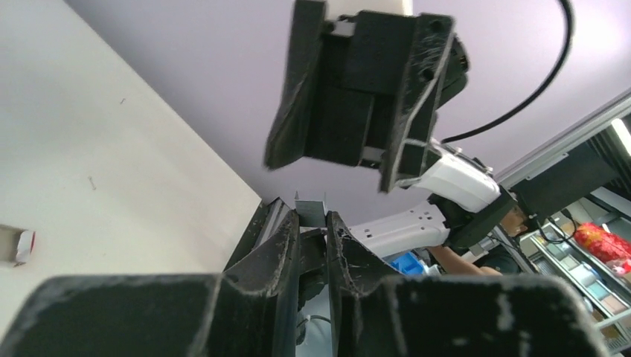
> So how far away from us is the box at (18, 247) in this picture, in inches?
11.9 in.
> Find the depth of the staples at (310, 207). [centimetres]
13.1 cm.
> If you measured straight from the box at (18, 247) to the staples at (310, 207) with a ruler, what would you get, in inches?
13.2 in.
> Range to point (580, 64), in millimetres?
643 mm.
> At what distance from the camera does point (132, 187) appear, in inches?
18.3 in.
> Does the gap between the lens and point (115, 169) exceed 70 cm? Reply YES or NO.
NO.
